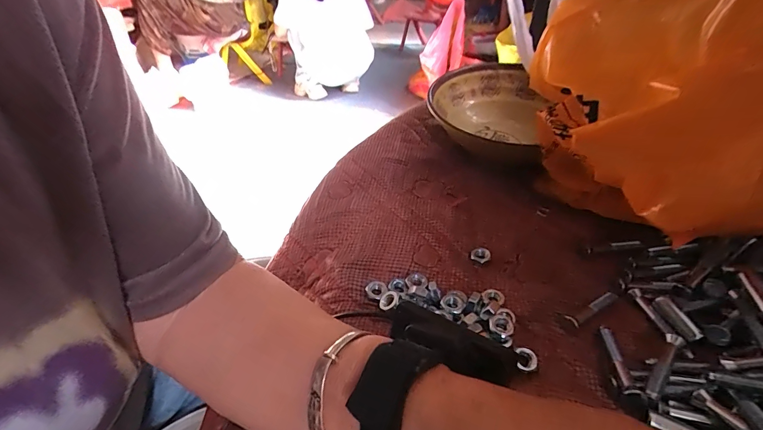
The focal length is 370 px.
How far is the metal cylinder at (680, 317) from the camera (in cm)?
26.6
